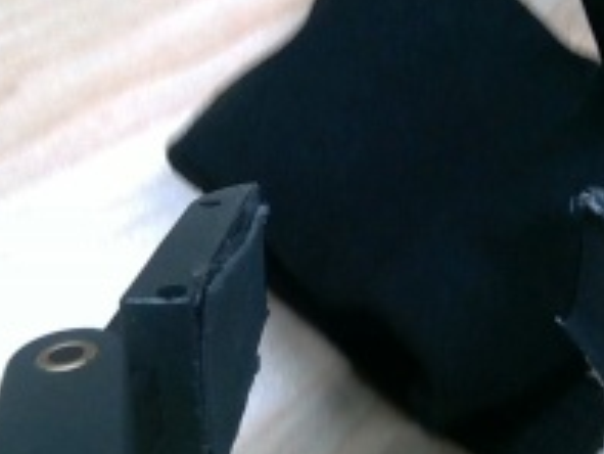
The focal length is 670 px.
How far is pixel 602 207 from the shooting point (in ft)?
0.288

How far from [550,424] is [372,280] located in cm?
4.3

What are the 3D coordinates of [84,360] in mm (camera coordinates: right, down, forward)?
(-21, 13, 68)

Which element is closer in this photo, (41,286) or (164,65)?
(41,286)

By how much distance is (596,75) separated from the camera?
15.7 cm

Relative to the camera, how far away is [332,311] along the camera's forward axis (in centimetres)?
12.5

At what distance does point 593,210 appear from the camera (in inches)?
3.49

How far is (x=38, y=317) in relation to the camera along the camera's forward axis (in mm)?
135

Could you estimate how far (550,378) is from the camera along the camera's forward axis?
4.40 inches

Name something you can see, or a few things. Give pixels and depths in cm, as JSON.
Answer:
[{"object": "cloth", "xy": [446, 185], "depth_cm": 14.4}]

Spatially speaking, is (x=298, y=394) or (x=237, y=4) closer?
(x=298, y=394)

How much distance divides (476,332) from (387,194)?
4.1cm

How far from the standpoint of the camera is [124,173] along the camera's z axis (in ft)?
0.504

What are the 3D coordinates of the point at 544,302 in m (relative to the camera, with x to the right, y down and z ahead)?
(0.041, 0.013, 0.111)

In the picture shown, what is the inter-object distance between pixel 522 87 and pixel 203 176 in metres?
0.079

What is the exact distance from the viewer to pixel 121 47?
173mm

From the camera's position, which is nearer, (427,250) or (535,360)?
(535,360)

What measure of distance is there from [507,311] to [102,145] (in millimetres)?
99
